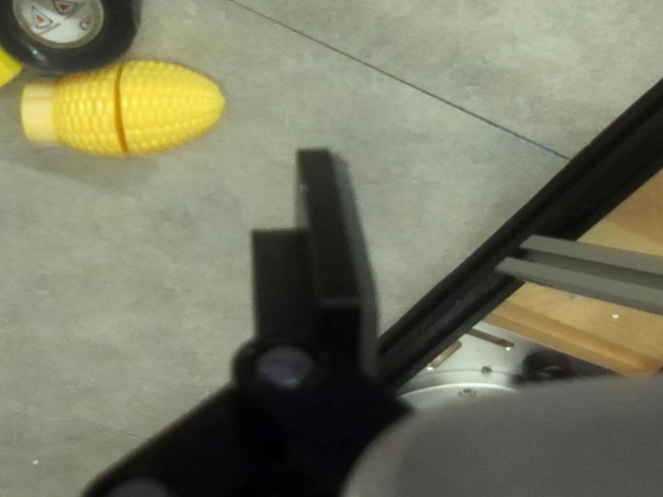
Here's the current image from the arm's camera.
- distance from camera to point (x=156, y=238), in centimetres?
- Depth: 46.3 cm.
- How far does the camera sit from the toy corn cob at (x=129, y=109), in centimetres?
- 35.9 cm.
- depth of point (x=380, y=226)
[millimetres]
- I'd say 459 mm.
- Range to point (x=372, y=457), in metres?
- The depth is 0.082 m.
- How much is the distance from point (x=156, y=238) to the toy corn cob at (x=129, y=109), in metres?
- Just about 0.115 m.
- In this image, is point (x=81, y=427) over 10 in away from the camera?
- Yes.
